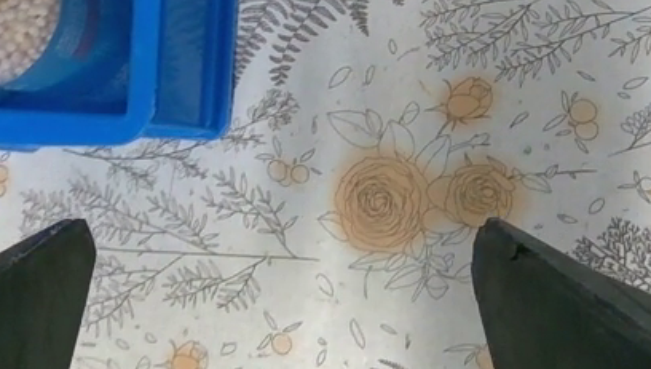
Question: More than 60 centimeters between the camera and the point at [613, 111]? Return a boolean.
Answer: false

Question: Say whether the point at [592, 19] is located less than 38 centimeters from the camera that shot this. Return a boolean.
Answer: true

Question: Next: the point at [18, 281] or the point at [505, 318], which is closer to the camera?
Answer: the point at [18, 281]

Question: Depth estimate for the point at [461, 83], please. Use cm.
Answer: 29.0 centimeters

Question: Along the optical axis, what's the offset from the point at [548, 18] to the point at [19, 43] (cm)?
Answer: -6.7 centimeters

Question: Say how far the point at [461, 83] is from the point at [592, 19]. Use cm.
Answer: 5.6 centimeters

